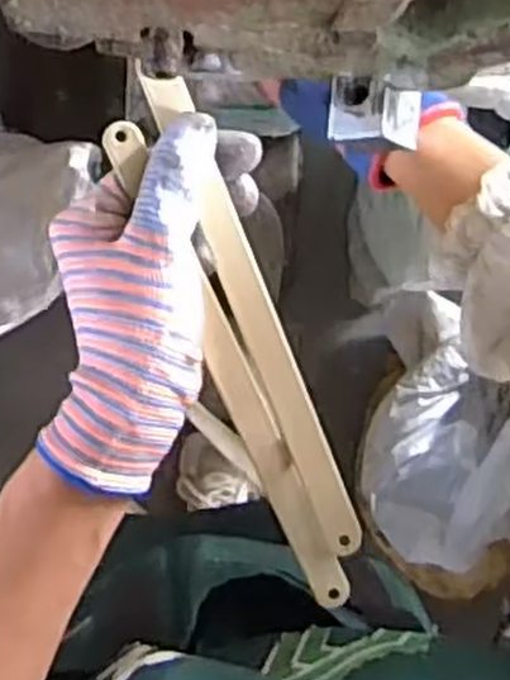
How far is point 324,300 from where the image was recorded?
1630mm

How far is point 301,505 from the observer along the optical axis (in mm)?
415

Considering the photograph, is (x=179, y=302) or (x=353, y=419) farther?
(x=353, y=419)

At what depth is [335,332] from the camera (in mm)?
1629

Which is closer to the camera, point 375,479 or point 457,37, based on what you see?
point 457,37

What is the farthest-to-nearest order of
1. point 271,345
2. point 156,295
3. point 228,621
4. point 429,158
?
point 228,621 > point 429,158 > point 271,345 > point 156,295

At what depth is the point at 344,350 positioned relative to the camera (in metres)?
1.634

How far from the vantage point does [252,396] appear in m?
0.407

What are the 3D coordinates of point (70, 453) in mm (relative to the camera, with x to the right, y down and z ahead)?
(-74, 45, 374)

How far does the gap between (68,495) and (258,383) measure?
9.2cm

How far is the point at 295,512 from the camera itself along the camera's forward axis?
417 millimetres

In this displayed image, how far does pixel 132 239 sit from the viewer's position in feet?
1.218

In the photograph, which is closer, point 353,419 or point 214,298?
point 214,298

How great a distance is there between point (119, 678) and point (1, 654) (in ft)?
0.159

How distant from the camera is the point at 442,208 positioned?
0.476 m

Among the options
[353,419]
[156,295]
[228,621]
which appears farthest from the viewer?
[353,419]

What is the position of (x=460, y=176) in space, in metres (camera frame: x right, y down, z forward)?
(0.101, -0.081, 0.466)

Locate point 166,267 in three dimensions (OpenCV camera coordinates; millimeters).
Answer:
(-35, -28, 367)

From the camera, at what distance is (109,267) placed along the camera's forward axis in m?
0.370

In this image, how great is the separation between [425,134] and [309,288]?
1155 mm

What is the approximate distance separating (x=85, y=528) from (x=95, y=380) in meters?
0.062

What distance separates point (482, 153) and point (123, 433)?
232mm

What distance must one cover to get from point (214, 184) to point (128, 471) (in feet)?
0.404
